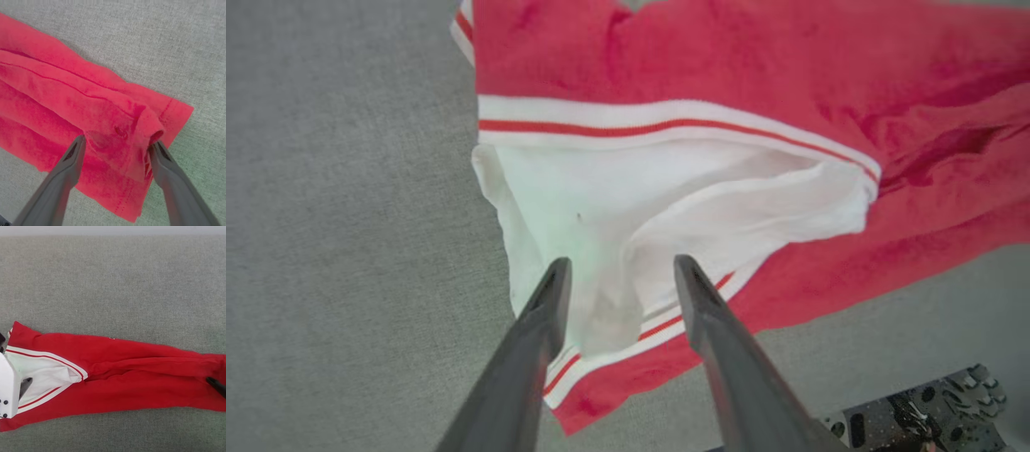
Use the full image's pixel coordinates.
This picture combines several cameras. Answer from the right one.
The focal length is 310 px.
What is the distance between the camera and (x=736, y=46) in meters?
0.14

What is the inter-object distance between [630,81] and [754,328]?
14.8cm

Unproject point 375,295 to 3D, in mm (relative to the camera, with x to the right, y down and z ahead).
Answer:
(-140, 45, 169)

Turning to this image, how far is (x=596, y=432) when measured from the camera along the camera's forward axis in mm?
188

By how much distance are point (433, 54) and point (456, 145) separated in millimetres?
48

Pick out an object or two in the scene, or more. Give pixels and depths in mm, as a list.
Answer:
- bunched white sleeve (666, 201): 147 mm

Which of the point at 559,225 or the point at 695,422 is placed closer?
the point at 559,225

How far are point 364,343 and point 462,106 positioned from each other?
0.14 m

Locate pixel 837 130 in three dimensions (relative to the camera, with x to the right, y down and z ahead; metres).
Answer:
(0.107, -0.043, 0.155)

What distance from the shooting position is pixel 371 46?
0.511 ft

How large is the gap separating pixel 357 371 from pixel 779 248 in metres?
0.25

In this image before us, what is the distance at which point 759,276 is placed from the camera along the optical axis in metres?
0.17

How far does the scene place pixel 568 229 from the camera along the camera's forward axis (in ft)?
0.46

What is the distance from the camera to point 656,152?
146 millimetres

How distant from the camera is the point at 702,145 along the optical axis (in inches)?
5.88

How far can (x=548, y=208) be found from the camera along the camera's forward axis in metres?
0.14
